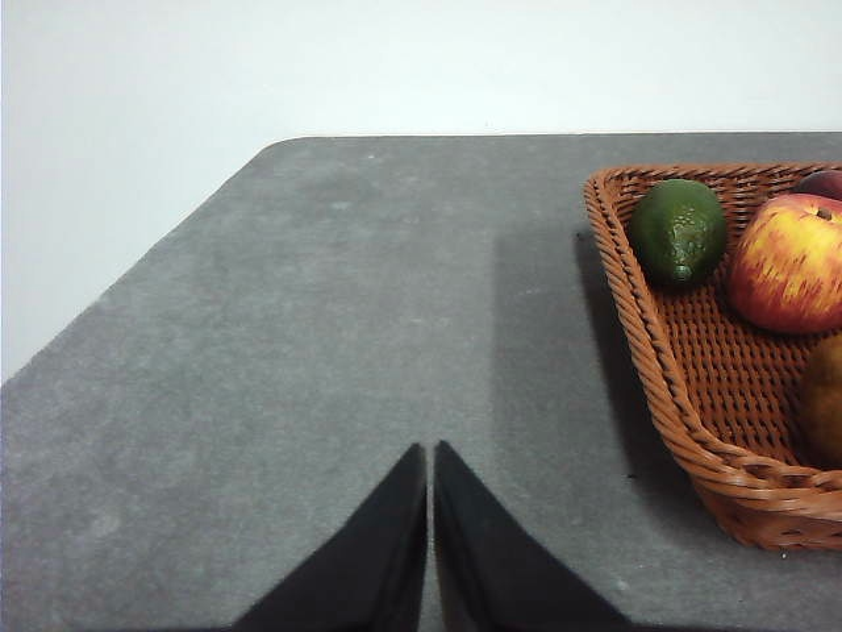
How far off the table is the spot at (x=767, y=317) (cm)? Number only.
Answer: 2.8
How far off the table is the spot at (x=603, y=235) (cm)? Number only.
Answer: 5.8
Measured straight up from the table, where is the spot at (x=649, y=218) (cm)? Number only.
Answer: 5.4
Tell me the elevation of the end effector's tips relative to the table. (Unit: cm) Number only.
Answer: 11.4
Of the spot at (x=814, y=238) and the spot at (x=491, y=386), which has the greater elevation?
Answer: spot at (x=814, y=238)
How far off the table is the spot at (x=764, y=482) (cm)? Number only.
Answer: 5.8
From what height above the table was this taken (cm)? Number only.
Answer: 20.6
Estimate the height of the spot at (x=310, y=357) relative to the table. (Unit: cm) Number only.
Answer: 0.0
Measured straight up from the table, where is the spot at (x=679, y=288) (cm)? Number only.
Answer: 2.1
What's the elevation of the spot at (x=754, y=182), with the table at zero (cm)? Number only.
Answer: 5.4
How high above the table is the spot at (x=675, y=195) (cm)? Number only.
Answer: 6.5
